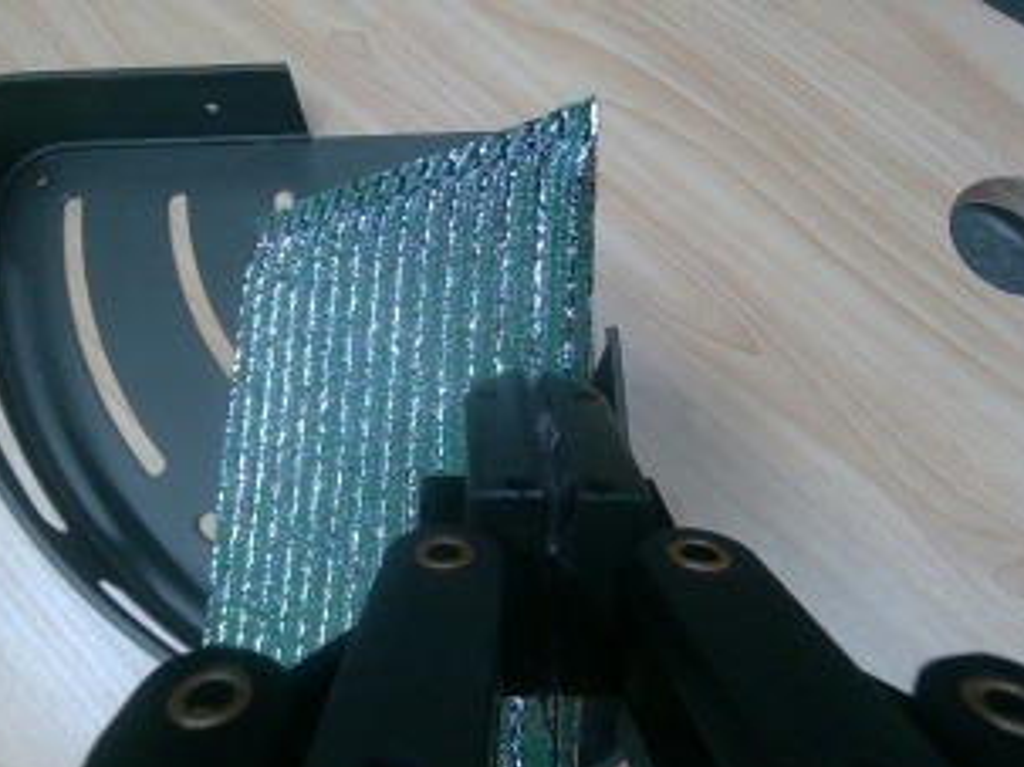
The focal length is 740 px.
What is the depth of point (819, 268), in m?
0.26
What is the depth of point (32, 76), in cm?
25.2
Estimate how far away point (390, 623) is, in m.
0.06
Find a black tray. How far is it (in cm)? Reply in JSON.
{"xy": [116, 140], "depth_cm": 28.1}
